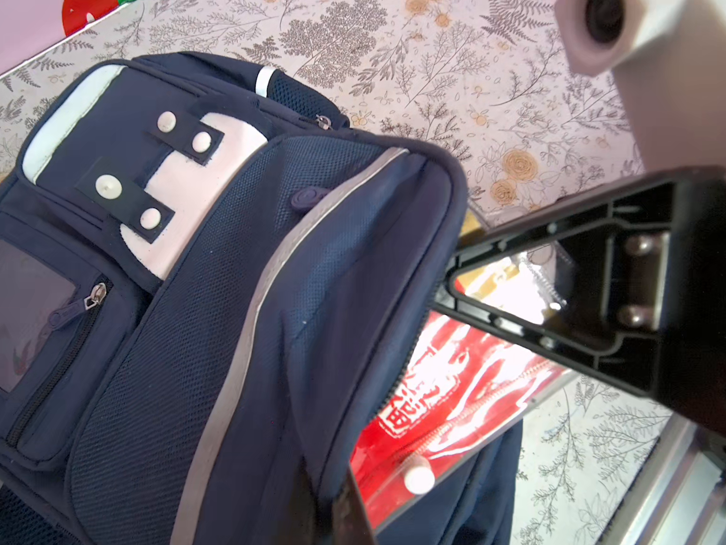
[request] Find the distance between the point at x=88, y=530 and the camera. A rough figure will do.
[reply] 16 centimetres
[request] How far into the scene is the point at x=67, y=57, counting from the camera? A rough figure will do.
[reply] 34 centimetres
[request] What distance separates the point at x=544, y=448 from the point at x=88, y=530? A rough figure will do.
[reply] 34 centimetres
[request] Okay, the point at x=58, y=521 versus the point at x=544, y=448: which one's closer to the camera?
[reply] the point at x=58, y=521
